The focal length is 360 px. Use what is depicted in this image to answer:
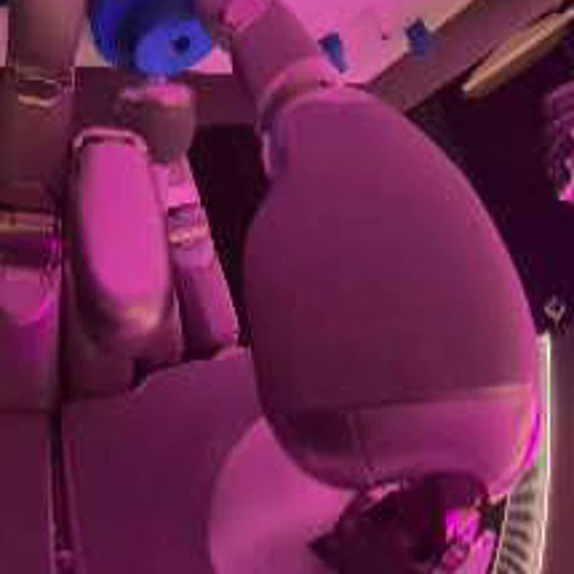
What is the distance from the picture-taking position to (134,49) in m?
0.10

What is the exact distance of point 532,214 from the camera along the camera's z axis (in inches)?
91.23

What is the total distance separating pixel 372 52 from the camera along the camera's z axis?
276 mm

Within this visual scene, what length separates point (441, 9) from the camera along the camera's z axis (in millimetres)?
257

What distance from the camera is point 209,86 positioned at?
8.10 inches

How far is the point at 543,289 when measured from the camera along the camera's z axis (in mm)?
2512
